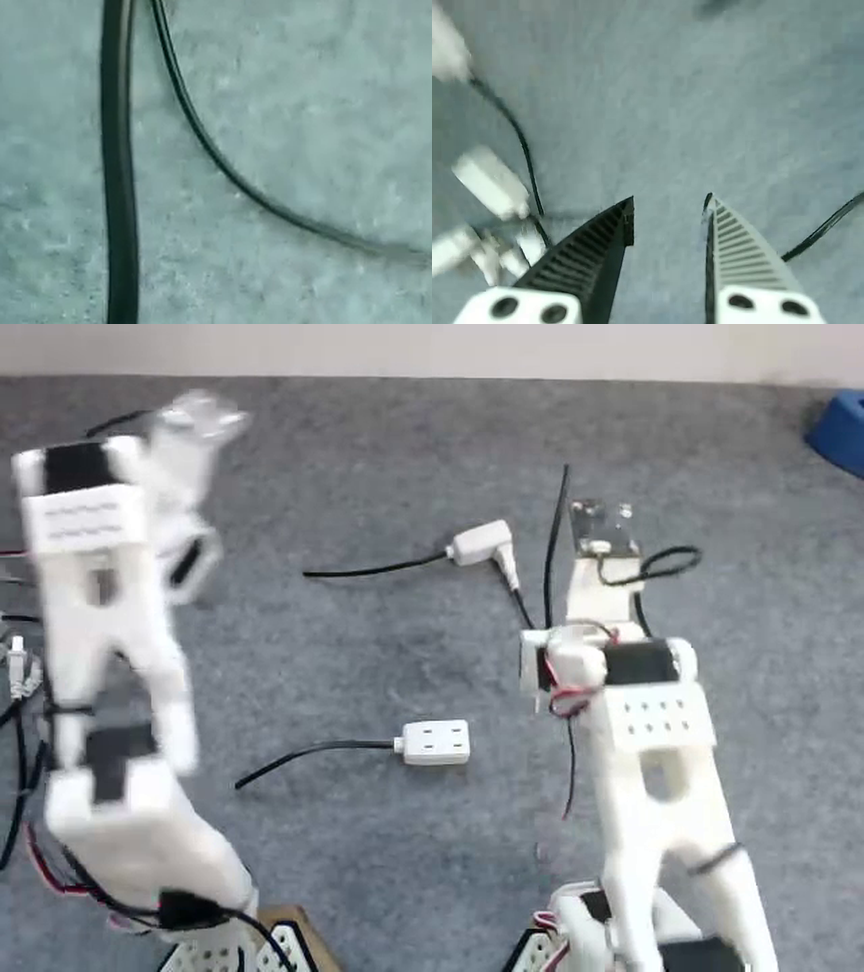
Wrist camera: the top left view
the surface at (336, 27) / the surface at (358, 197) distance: 5.1 centimeters
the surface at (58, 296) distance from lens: 19.5 centimeters
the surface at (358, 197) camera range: 20.1 centimeters
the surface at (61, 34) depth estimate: 20.6 centimeters
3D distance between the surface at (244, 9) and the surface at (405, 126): 5.9 centimeters
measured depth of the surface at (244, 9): 20.8 centimeters
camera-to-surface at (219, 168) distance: 20.0 centimeters
